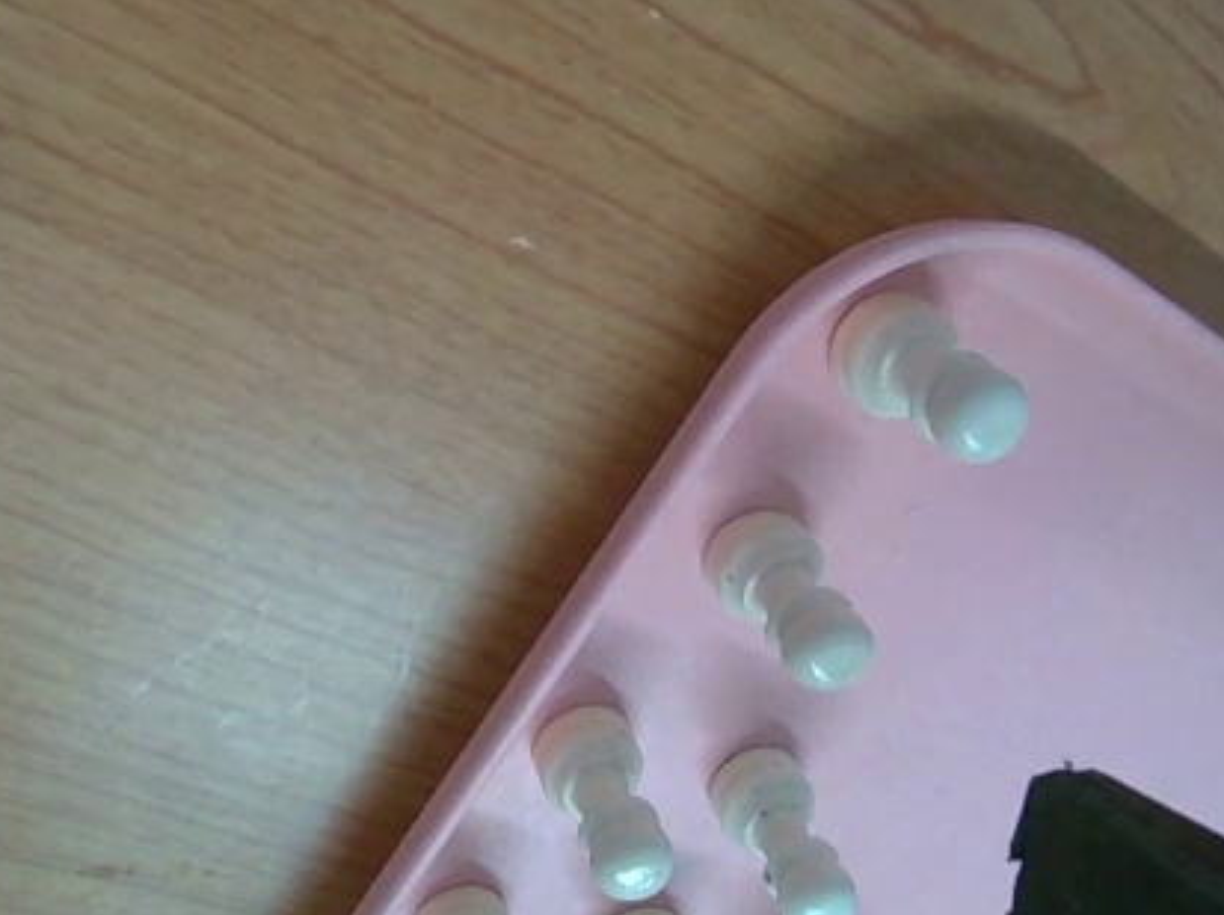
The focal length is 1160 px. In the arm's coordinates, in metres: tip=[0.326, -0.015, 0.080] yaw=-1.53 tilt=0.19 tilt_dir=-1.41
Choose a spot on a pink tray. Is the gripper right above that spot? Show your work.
Pink tray: at (1172, 599)
Where the gripper would land: (383, 484)
Offset right in the picture ≈ 0.127 m
Offset up in the picture ≈ -0.031 m
Picture right, in the arm's axes = (cos(yaw), sin(yaw)) = (cos(-1.53), sin(-1.53)) = (0.041, -0.999)
Picture up, in the arm's axes = (-sin(yaw), cos(yaw)) = (0.999, 0.041)
Move = offset right · picture right + offset up · picture up = 0.127 · (0.041, -0.999) + (-0.031) · (0.999, 0.041) = (-0.026, -0.128) m
Goal = tip + move = (0.326, -0.015) + (-0.026, -0.128) = (0.300, -0.143) m
Distance to move = √((-0.026)² + (-0.128)²) = 0.131 m
Lined up (within 0.02 m)? 0.131 ≥ 0.02, so no
